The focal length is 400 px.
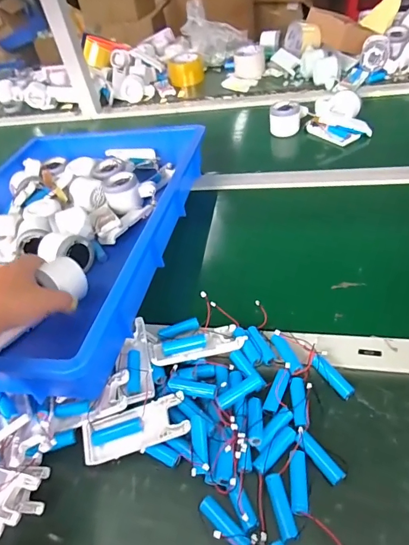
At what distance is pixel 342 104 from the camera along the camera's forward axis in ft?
2.524

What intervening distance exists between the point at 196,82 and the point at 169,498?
3.327 feet

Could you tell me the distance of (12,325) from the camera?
0.375m

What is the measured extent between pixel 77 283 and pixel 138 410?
171 millimetres

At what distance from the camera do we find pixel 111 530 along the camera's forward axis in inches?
13.95

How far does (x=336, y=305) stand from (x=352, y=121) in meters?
0.435

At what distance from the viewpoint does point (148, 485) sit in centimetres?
37.7

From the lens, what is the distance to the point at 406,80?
0.874 metres

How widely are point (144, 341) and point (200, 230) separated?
27.2 centimetres

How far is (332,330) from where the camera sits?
0.469 meters

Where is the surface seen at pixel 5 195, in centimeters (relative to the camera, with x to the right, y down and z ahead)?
(-35.2, -13.5, 70.2)

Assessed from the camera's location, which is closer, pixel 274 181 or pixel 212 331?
pixel 212 331

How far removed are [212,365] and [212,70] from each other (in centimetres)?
92.2

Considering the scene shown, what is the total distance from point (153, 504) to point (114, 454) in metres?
0.060

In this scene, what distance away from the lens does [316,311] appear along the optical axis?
48.6 cm

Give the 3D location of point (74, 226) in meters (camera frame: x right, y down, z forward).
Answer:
(-0.190, -0.067, 0.582)

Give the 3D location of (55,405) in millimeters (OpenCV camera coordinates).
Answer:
(-161, 144, 428)

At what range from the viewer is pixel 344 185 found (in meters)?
0.656

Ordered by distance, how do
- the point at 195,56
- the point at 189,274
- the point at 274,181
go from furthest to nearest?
the point at 195,56 → the point at 274,181 → the point at 189,274

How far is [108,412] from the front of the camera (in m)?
0.403

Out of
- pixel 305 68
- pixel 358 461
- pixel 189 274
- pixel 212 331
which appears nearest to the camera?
pixel 358 461

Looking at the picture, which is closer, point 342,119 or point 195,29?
point 342,119

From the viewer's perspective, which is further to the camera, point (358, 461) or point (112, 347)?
point (112, 347)
